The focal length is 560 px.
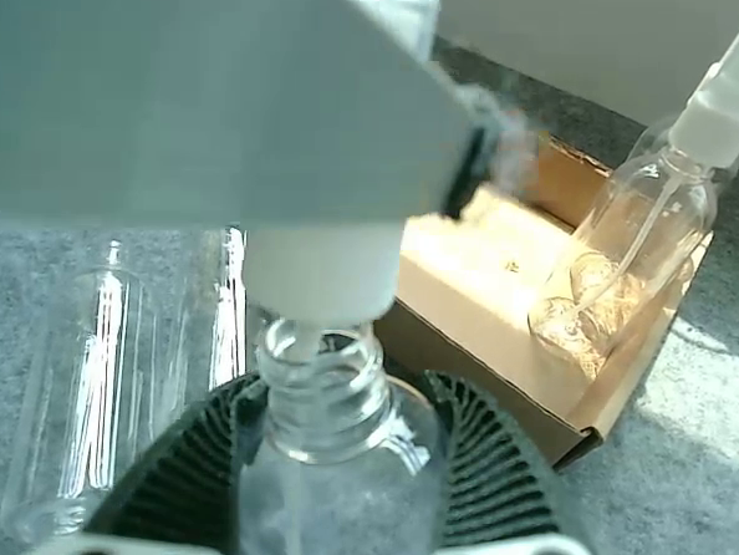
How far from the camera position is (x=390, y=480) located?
0.332ft

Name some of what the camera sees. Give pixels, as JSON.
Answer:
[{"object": "clear bottle", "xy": [335, 494]}]

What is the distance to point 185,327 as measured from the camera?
24.0 cm

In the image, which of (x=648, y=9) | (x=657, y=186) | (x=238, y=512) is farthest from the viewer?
(x=648, y=9)

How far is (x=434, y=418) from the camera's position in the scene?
10.9 cm

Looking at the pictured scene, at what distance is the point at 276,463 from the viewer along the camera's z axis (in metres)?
0.10

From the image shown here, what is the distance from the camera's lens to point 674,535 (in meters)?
0.21

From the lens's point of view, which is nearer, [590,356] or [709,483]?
[709,483]

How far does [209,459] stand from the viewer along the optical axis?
0.303ft

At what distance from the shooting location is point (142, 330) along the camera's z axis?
0.772 feet

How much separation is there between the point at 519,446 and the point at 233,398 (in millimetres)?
52

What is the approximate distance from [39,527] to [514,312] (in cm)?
20.8

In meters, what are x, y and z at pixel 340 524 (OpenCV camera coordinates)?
(-0.005, 0.043, 0.098)

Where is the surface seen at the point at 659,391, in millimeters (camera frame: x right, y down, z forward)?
(133, 52, 257)

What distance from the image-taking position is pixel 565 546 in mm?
74

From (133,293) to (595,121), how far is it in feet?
1.10

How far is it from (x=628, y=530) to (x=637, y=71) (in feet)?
1.05
